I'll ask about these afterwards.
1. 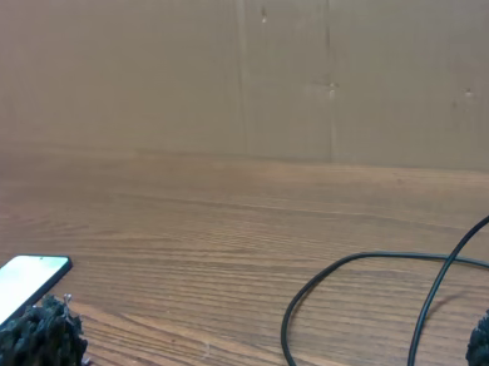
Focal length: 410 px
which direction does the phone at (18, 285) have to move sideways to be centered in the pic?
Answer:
right
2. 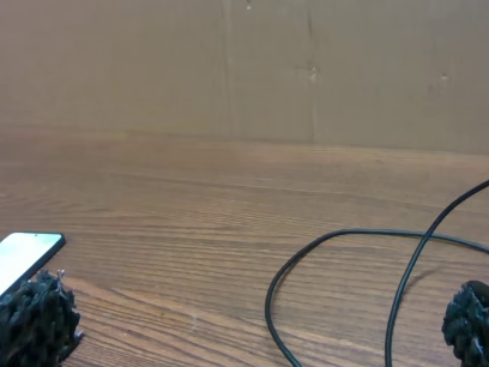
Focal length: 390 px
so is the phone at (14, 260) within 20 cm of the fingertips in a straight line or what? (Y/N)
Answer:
N
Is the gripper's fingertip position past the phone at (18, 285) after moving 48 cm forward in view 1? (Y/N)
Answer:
Y
